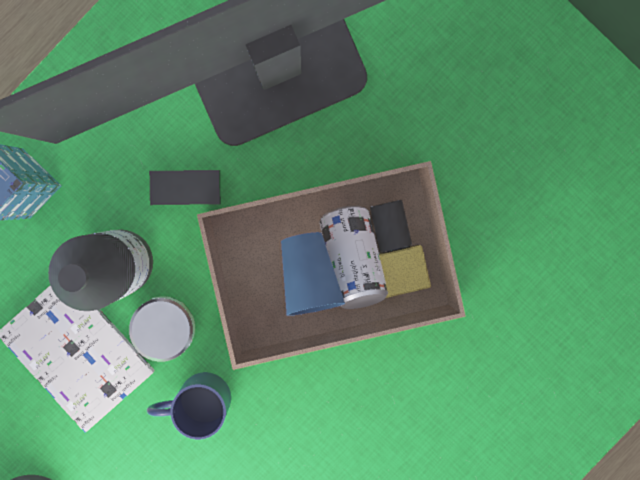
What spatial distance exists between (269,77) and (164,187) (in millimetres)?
220

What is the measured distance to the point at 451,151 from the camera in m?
1.485

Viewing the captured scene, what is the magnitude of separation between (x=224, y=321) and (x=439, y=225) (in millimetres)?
297

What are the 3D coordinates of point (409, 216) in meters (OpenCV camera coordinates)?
(0.122, -0.032, 1.484)

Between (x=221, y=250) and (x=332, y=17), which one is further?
(x=221, y=250)

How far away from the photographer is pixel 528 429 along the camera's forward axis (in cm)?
150.0

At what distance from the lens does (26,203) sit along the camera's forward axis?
138.3 cm

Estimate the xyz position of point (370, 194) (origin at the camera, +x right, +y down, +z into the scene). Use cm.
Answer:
(6.9, -6.2, 148.3)

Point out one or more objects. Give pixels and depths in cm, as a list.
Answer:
- book [75, 357]: 146.9 cm
- cylinder [391, 226]: 144.0 cm

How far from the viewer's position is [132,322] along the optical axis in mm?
1453

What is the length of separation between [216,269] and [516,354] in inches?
16.94

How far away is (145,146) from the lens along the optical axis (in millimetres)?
1479

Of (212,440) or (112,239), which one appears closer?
(112,239)

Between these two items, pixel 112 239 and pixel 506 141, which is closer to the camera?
pixel 112 239

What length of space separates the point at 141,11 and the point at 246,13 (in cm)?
48.0

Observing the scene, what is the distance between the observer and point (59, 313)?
57.74 inches

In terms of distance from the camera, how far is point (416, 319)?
4.627 ft

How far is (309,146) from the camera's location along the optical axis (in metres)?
1.482
